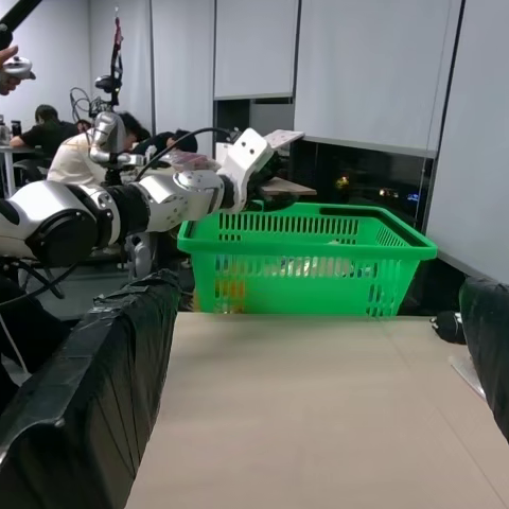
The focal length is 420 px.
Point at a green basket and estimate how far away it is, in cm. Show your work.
Position in the image: (336, 267)
Opposite edges: (192, 256), (417, 262)
Apparent span = √((417 − 192)² + (262 − 256)²) = 225 px
Actual span ≈ 34.1 cm
Depth = focal length × actual span / apparent span = 420 × 34.1 / 225 = 63.7 cm
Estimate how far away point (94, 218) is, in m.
0.38
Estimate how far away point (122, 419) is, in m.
0.07
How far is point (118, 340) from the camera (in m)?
0.07
